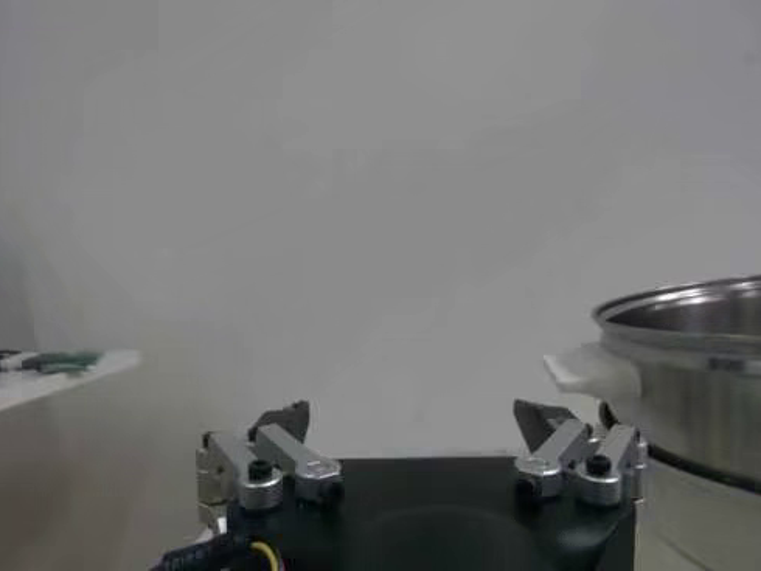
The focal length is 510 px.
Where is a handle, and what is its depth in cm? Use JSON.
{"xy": [587, 371], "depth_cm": 30.0}
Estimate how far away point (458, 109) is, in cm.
66.0
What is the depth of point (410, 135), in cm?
66.8
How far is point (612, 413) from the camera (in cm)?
33.0
